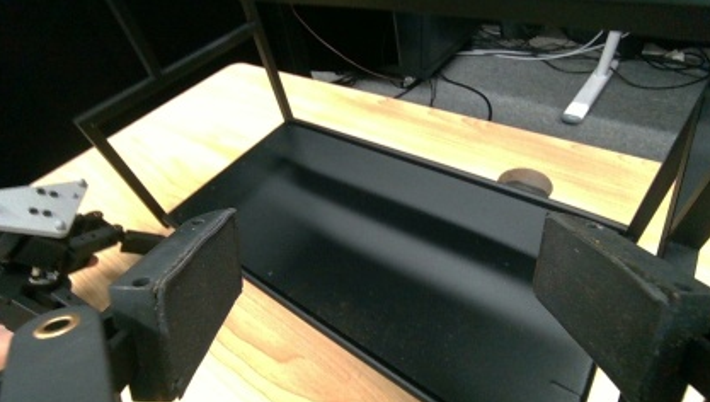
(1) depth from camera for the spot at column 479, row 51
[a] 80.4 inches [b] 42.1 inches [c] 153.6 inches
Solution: a
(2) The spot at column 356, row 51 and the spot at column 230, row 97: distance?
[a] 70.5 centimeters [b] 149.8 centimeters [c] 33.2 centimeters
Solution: b
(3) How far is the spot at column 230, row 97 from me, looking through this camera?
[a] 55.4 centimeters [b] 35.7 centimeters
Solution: a
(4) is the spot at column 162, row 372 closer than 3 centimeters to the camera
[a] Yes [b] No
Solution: b
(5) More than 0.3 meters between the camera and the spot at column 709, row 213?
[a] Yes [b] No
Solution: b
